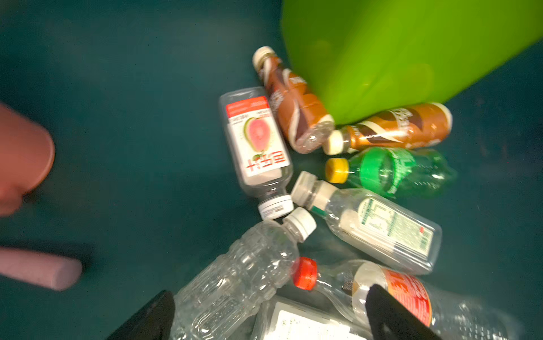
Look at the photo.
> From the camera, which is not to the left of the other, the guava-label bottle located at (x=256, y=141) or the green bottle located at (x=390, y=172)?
the green bottle
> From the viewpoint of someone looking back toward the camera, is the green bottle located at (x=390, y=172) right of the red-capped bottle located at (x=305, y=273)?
no
